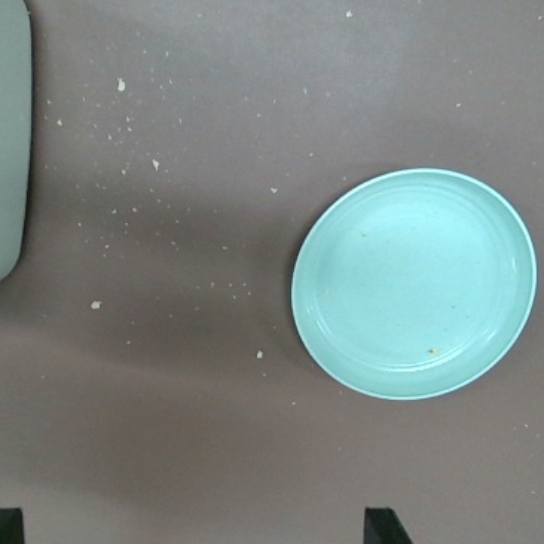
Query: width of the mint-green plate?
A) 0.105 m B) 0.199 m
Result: B
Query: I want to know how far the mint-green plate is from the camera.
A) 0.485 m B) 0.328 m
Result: A
